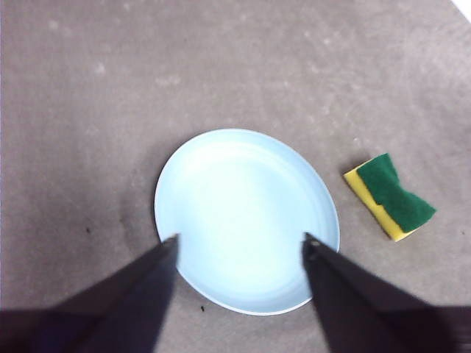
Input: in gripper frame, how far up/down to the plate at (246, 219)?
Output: The up/down move of the end effector in its own frame that lines it up with the plate at (246, 219) is 95 mm down.
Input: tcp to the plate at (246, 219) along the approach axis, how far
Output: The approach depth from the fingertips to the plate at (246, 219) is about 202 mm.
